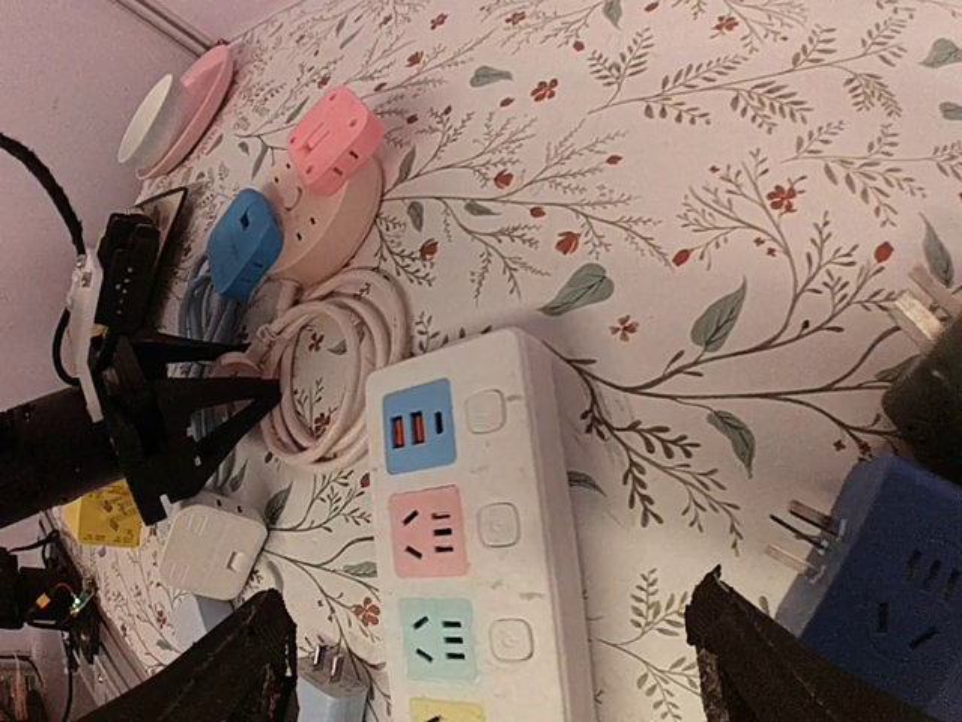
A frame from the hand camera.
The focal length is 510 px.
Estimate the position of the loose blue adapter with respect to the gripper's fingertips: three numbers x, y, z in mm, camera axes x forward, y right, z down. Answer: (-5, 94, -4)
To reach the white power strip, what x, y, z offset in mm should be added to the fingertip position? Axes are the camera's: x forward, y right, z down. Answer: (81, -2, 13)
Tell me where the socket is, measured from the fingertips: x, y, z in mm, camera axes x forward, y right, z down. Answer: (176, -88, -134)
